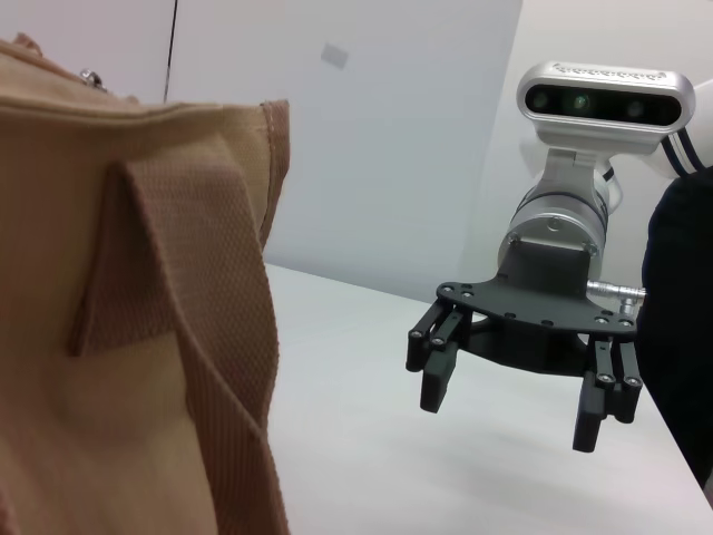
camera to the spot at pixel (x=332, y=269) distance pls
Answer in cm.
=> 90.5 centimeters, roughly.
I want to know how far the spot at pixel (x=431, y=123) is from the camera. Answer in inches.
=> Maybe 33.0 inches.
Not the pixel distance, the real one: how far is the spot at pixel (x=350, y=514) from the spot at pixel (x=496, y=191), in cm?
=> Around 105.0 centimeters, point to point.
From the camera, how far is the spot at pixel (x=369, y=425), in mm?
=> I'd say 498 millimeters.
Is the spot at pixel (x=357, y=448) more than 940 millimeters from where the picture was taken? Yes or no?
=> No
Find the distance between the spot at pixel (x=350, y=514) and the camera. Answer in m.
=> Around 0.388 meters.
